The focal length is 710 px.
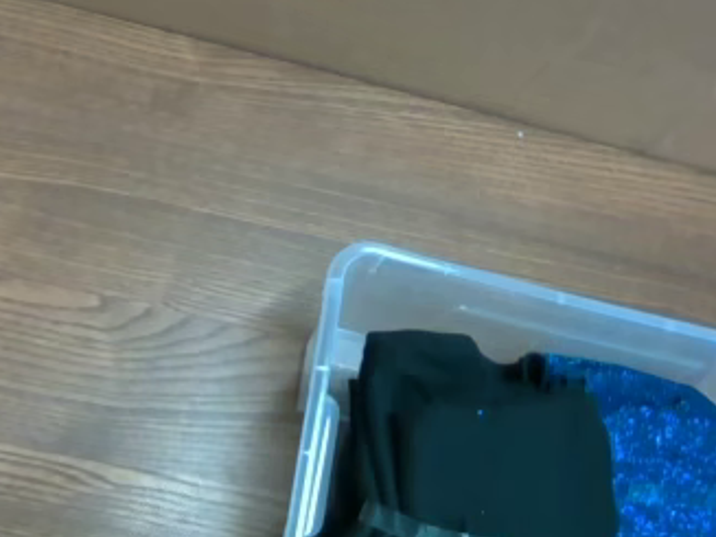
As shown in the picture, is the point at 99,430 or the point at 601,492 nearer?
the point at 601,492

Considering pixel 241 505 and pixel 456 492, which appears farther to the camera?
pixel 241 505

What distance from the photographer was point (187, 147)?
1.953ft

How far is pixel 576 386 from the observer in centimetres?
44.3

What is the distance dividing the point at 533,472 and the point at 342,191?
305mm

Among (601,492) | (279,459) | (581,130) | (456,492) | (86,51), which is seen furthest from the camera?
(581,130)

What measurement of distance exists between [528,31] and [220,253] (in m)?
0.305

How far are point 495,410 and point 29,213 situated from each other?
0.379 m

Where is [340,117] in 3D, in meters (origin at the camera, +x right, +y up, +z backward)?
(-0.018, 0.134, -0.649)

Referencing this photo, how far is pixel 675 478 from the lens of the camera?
1.579 feet

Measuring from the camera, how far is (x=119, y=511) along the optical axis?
47.8 centimetres

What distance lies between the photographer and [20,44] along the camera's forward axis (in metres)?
0.586

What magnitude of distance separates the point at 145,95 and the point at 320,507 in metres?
0.378

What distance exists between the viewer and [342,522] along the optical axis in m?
0.402

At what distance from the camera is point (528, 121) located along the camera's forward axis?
0.703 meters

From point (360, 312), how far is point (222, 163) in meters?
0.186

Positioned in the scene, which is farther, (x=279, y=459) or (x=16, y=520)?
(x=279, y=459)

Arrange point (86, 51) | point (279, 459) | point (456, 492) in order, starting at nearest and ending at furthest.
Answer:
point (456, 492), point (279, 459), point (86, 51)

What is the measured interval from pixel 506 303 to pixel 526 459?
121 millimetres

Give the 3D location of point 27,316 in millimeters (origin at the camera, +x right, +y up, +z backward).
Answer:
(-248, -36, -507)

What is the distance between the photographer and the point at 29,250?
526 mm

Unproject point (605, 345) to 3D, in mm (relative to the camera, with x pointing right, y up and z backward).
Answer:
(174, -56, -527)

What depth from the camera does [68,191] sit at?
552 mm
